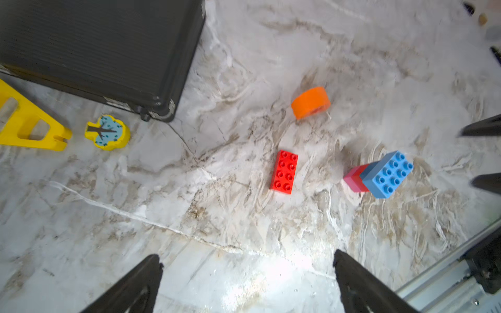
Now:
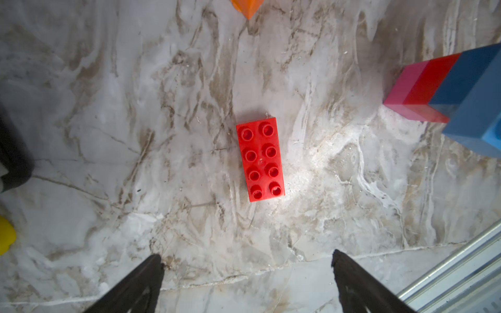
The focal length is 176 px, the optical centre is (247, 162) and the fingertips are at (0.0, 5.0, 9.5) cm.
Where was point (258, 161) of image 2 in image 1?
[284, 169]
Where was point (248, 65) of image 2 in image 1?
[291, 134]
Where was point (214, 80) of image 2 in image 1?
[275, 131]
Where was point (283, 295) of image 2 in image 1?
[259, 284]
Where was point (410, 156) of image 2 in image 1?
[354, 213]
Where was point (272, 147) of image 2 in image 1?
[293, 166]
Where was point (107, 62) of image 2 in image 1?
[237, 103]
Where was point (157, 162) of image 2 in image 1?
[231, 150]
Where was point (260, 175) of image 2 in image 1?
[282, 176]
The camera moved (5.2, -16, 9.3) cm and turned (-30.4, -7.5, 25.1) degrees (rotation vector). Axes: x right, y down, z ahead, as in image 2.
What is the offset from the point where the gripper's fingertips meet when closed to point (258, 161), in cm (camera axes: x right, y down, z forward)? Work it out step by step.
In image 1: (284, 169)
Lens distortion: small
Corrected for the turn = (284, 169) rotated by (30.4, 7.5, -25.1) degrees = (293, 42)
Shift in y = 42 - 161 = -119 px
Pixels from centre = 42 - 162 = -120 px
Depth = (focal length * move down - pixels from centre * move ahead) / shift = (176 * (-16) - (-120) * 9.3) / (-119) = (-2816 - (-1116)) / (-119) = -1700 / (-119) = 14.3 cm
Right of the camera = (x - centre x) * depth / focal length = (258 - 247) * 14.3 / 176 = 0.9 cm
Down from the camera = (y - centre y) * depth / focal length = (161 - 162) * 14.3 / 176 = -0.1 cm
From the fingertips = (right, down, depth) - fingertips = (0.9, -0.1, 14.3) - (0.0, 5.0, 9.5) = (0.9, -5.1, 4.8) cm
Between the fingers? no
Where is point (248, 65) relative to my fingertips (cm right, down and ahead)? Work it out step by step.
In image 1: (291, 134)
Lens distortion: small
Corrected for the turn = (291, 134) rotated by (30.4, 7.5, -25.1) degrees = (287, -15)
Shift in y = -15 - 65 = -80 px
Pixels from centre = -15 - 162 = -177 px
Depth = (focal length * move down - pixels from centre * move ahead) / shift = (176 * (-16) - (-177) * 9.3) / (-80) = (-2816 - (-1646.1)) / (-80) = -1169.9 / (-80) = 14.6 cm
Right of the camera: about 0.1 cm
Down from the camera: about -7.5 cm
From the fingertips = (right, down, depth) - fingertips = (0.1, -7.5, 14.6) - (0.0, 5.0, 9.5) = (0.1, -12.5, 5.1) cm
Between the fingers? no
